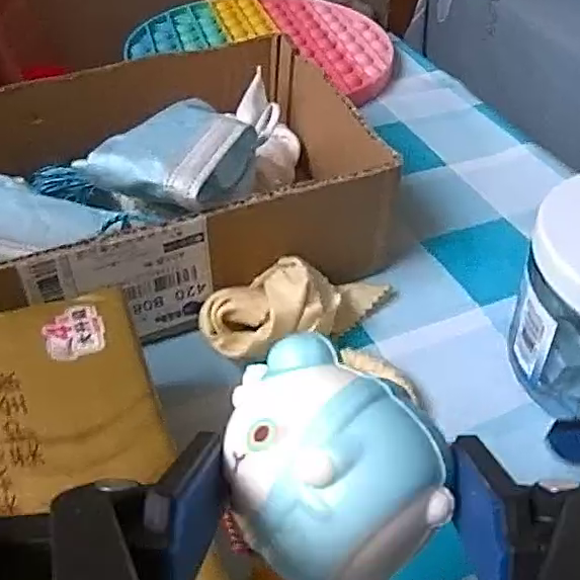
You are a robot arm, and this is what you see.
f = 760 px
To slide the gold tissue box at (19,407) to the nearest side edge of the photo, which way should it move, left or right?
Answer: left
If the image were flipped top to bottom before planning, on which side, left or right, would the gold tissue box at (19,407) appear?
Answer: left
